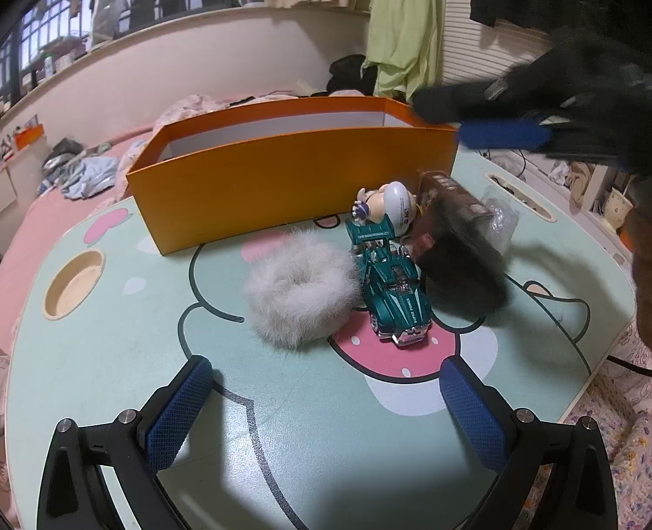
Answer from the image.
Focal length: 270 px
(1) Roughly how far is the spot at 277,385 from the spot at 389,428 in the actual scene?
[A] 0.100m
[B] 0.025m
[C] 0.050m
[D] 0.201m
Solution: C
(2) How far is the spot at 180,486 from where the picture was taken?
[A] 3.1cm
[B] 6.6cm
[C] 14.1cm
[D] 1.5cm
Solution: B
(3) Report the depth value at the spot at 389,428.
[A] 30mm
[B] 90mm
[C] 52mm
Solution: B
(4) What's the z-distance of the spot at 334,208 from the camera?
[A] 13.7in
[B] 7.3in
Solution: B
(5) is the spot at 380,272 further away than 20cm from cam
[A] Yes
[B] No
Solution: B
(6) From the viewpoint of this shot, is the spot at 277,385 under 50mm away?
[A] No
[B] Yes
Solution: A
